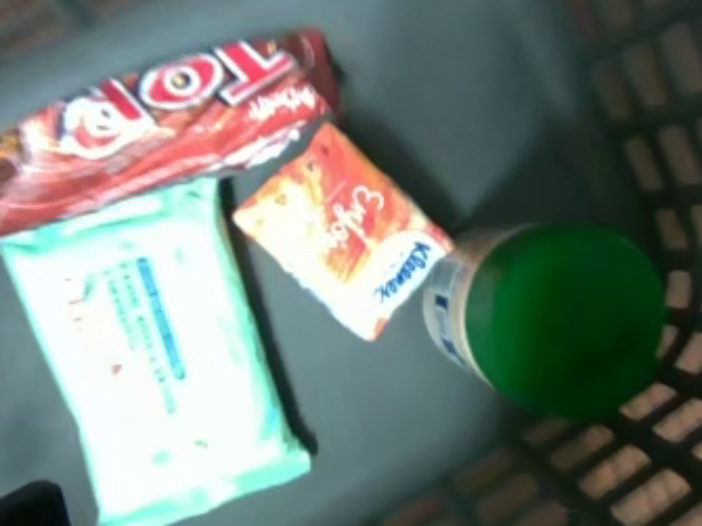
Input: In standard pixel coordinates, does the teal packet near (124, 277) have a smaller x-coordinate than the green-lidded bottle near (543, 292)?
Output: yes
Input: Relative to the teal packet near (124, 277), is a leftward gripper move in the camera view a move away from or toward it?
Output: toward
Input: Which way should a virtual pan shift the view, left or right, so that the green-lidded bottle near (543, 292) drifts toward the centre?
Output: right
